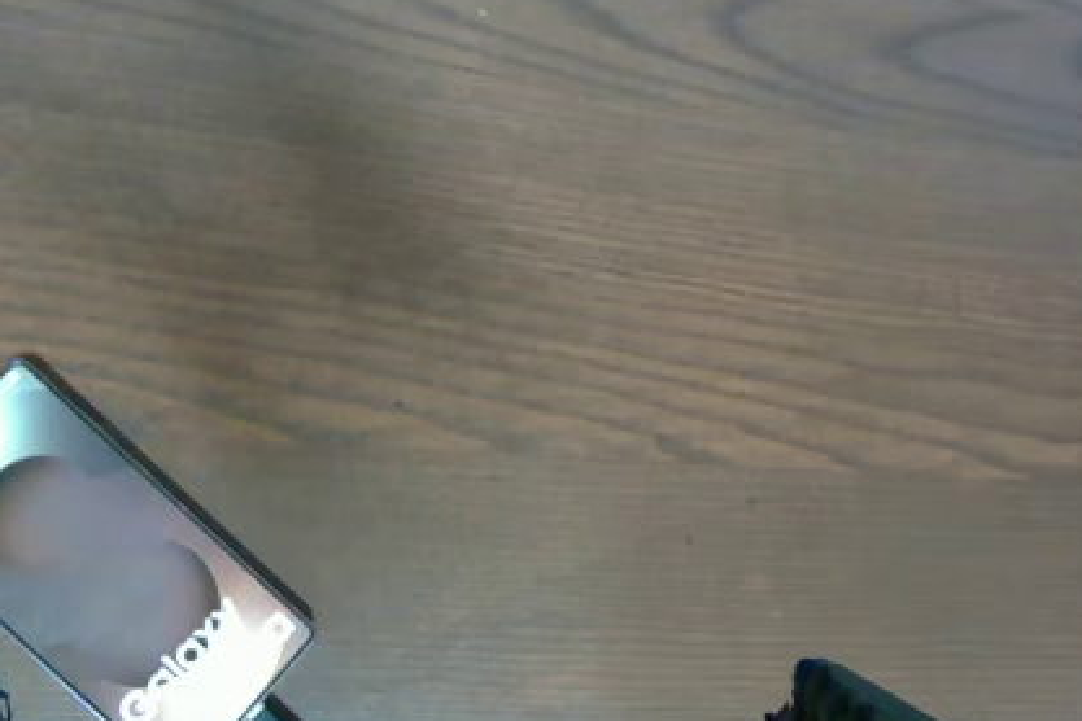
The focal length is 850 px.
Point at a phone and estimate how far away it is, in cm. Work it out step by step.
Location: (29, 499)
Edge pixels: (24, 644), (172, 485)
Size in pixels = √((172 - 24)² + (644 - 485)²) = 217 px
Physical size ≈ 8.1 cm
Depth = focal length · physical size / size in pixels = 850 · 8.1 / 217 = 31.7 cm
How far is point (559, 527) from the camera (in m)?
0.380
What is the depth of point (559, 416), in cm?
39.2
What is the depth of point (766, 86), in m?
0.460
